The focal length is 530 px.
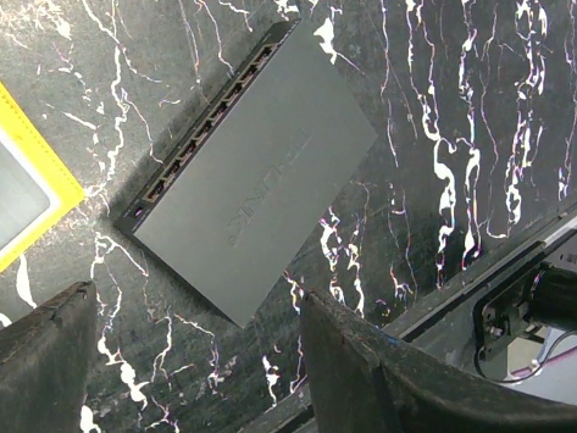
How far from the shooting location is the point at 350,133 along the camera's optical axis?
35.1 centimetres

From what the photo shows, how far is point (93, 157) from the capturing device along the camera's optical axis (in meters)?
0.264

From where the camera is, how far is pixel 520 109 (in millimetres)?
534

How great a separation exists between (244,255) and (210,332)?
0.206ft

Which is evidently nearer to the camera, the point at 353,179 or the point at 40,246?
the point at 40,246

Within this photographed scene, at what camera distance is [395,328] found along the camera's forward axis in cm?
47.0

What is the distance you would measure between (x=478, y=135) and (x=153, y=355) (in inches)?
13.64

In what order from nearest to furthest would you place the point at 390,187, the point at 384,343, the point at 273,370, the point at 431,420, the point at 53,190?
the point at 431,420
the point at 384,343
the point at 53,190
the point at 273,370
the point at 390,187

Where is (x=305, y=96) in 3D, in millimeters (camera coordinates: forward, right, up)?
(320, 9, 71)

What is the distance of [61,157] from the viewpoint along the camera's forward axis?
0.253 metres

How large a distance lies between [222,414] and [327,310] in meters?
0.266

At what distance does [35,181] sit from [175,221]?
0.073m

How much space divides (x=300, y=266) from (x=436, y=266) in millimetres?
165

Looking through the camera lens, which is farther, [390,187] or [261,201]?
[390,187]

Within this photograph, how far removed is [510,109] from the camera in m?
0.523

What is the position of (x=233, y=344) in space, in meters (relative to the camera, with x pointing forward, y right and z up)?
(0.351, -0.037, -0.086)

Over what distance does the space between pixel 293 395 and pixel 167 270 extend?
0.548ft

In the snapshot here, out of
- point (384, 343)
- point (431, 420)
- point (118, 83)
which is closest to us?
point (431, 420)

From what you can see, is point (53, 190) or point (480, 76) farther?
point (480, 76)

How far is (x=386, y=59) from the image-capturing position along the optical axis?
39.9cm

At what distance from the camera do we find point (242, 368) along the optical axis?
36.0cm

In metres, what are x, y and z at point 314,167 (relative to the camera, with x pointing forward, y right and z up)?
(0.334, 0.014, 0.030)

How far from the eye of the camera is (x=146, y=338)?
0.305 m
